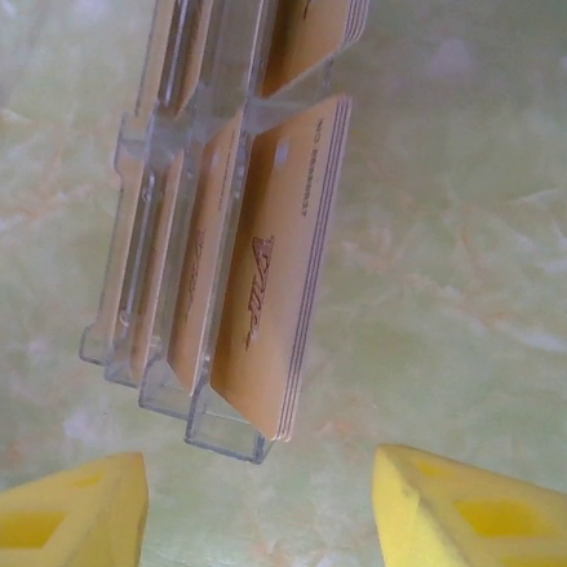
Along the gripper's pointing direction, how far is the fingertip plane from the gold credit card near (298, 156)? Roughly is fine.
~7 centimetres
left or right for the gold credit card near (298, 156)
right
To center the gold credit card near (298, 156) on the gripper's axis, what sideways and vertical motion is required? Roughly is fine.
right 1 centimetre / up 4 centimetres
